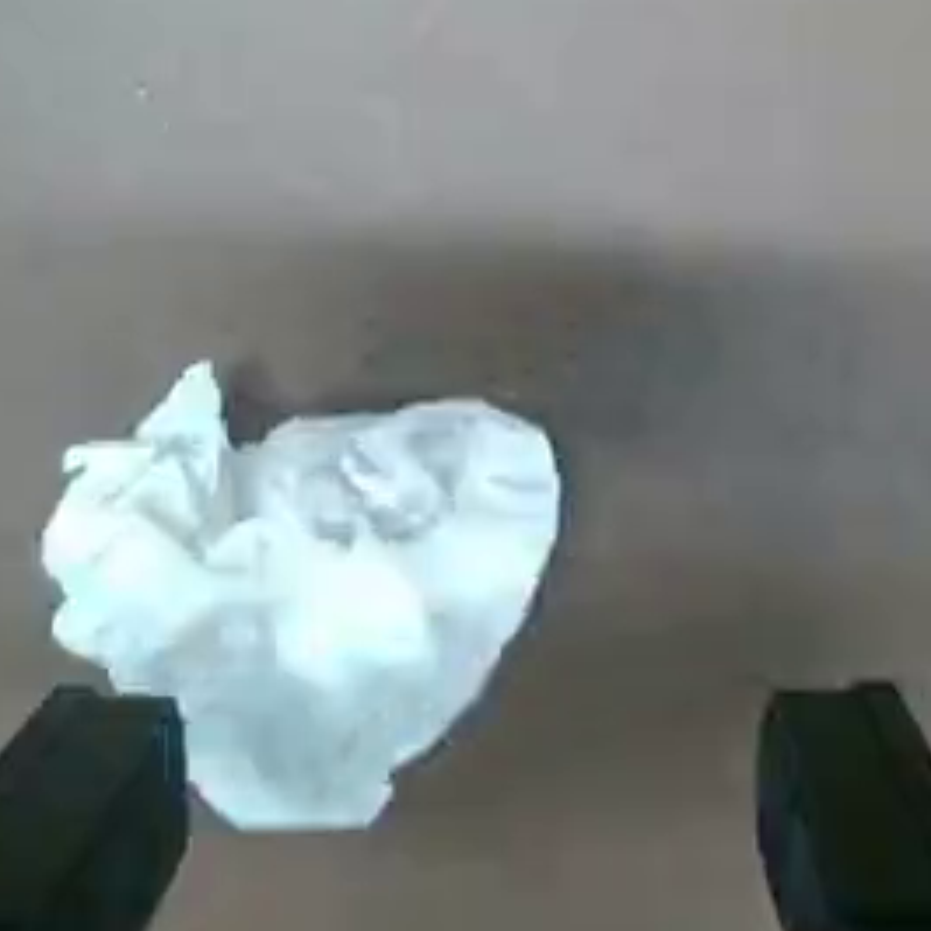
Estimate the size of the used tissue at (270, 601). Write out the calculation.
Actual size ≈ 7.7 cm
Opposite edges: (46, 573), (511, 633)
Size in the image = √((511 − 46)² + (633 − 573)²) = 469 px
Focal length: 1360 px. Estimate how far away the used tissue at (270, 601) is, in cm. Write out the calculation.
Depth = focal length × actual size / size in the image = 1360 × 7.7 / 469 = 22.3 cm
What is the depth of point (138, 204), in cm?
23.1
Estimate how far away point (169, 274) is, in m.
0.233
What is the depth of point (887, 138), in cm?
23.6
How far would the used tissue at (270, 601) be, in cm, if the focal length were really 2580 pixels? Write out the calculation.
Depth = focal length × actual size / size in the image = 2580 × 7.7 / 469 = 42.4 cm
